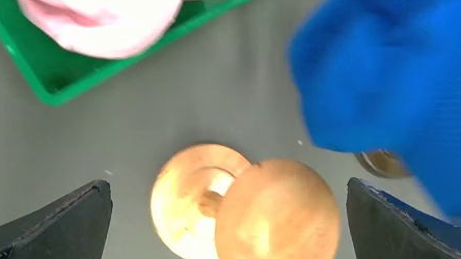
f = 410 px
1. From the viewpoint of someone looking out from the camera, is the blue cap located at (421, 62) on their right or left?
right
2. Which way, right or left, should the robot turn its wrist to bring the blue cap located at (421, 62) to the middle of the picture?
right
